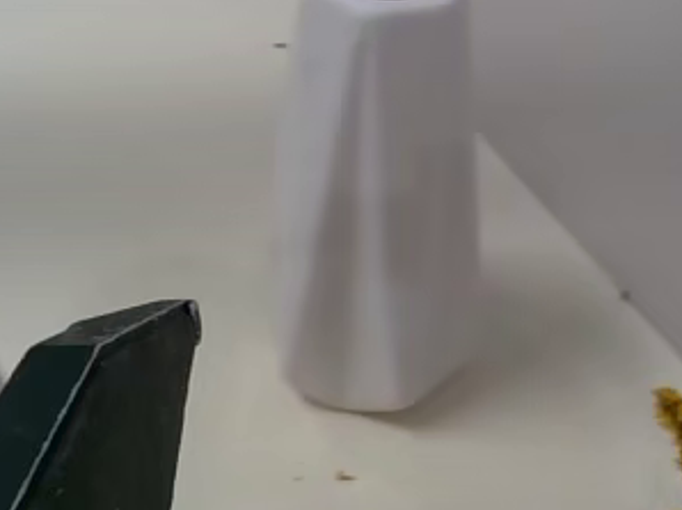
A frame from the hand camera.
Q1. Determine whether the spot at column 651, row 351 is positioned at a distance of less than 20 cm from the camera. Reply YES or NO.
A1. NO

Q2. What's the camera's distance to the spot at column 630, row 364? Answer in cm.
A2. Roughly 33.1 cm.

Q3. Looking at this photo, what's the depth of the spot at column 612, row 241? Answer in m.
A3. Depth: 0.380 m.

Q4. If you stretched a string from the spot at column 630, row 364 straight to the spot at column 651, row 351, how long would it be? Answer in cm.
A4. Roughly 1.2 cm in a straight line.

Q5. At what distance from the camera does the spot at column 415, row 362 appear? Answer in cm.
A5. Its depth is about 29.5 cm.

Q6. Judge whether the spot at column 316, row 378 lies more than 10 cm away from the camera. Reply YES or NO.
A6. YES

